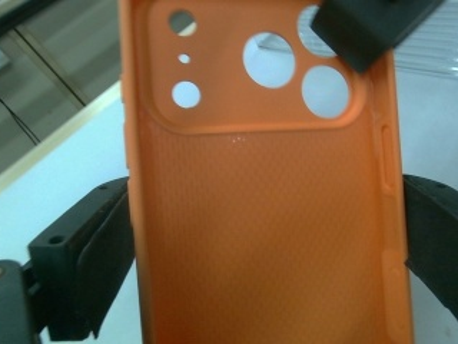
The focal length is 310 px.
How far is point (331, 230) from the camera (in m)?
0.089
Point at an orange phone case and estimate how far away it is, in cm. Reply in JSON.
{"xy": [266, 182], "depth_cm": 9.0}
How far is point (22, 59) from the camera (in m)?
1.203
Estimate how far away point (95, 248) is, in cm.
6.3
